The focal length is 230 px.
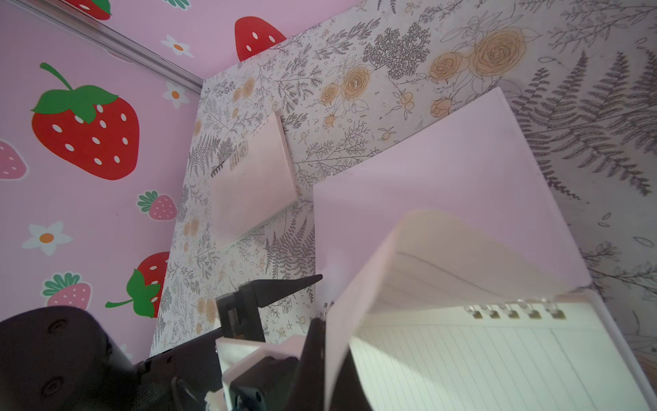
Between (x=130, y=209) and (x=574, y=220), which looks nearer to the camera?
(x=574, y=220)

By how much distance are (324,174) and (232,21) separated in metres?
0.335

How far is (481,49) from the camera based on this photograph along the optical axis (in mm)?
213

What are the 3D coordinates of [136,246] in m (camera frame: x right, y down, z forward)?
(-0.477, 0.107, 0.582)

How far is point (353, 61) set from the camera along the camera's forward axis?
1.000 feet

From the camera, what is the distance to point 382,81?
0.895 feet

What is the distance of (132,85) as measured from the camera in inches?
21.59

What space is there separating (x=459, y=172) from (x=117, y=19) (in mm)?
676

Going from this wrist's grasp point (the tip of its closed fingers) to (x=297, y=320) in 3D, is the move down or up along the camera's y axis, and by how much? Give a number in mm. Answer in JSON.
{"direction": "down", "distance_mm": 94}

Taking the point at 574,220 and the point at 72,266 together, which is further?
the point at 72,266

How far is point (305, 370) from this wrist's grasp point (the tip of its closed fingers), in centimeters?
2.9

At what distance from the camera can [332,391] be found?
61mm

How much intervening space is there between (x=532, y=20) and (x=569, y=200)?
5.66 inches

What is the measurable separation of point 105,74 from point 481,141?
731 millimetres

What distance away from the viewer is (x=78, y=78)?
1.580ft

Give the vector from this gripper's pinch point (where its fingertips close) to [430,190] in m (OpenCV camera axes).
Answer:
(0.099, -0.060, 0.122)

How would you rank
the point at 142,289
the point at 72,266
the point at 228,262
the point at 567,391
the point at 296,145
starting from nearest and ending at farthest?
1. the point at 567,391
2. the point at 296,145
3. the point at 228,262
4. the point at 72,266
5. the point at 142,289

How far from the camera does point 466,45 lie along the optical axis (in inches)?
8.72

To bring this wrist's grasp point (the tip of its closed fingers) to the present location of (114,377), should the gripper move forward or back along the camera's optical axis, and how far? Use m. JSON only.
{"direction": "forward", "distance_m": 0.024}

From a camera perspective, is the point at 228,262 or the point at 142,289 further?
the point at 142,289

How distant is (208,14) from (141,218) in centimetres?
47.1

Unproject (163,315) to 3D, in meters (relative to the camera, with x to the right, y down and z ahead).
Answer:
(-0.389, 0.258, 0.555)

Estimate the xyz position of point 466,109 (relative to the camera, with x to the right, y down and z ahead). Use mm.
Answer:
(132, -79, 213)

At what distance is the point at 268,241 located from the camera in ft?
1.181

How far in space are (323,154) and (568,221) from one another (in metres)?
0.242

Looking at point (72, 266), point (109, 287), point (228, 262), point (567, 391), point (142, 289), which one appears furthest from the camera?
point (142, 289)

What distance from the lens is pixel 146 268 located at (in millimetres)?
603
